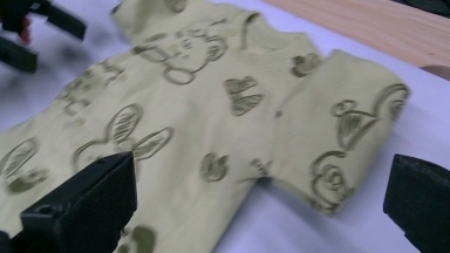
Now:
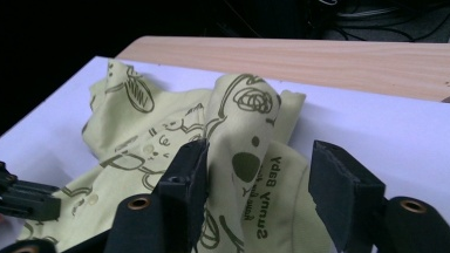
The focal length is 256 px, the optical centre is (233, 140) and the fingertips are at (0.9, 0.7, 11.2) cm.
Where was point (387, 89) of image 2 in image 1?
[382, 47]
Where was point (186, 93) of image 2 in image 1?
[216, 5]
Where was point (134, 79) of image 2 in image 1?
out of view
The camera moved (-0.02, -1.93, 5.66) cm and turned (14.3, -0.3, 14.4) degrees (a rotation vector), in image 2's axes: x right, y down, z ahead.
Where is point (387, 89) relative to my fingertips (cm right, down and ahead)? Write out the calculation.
Match in image 1: (382, 47)
Lens distortion: small
Corrected for the turn = (382, 47) rotated by (-14.3, 0.3, -14.4) degrees = (355, 83)
Shift in x = 355 − 387 = -32 px
Pixels from centre = 355 − 233 = 122 px
Depth = (focal length × move right − pixels from centre × move ahead) ÷ shift = (256 × (-0.02) − 122 × 5.66) ÷ (-32) = (-5.12 − 690.52) ÷ (-32) = -695.64 ÷ (-32) = 21.7 cm
Right of the camera = (x − centre x) × depth ÷ focal length = (387 − 233) × 21.7 ÷ 256 = 13.1 cm
Down from the camera = (y − centre y) × depth ÷ focal length = (89 − 140) × 21.7 ÷ 256 = -4.3 cm
From the fingertips = (right, down, depth) − fingertips = (13.1, -4.3, 21.7) − (0.9, 0.7, 11.2) = (12.2, -5.0, 10.5) cm
Between the fingers? no
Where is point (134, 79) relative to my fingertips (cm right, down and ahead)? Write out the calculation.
Match in image 1: out of view, so can't triangulate
Depth ≈ 28.2 cm
Right of the camera ≈ -11.1 cm
Down from the camera ≈ -6.8 cm
From the fingertips = (right, down, depth) − fingertips = (-11.1, -6.8, 28.2) − (0.9, 0.7, 11.2) = (-12.0, -7.5, 17.0) cm
Between the fingers? no
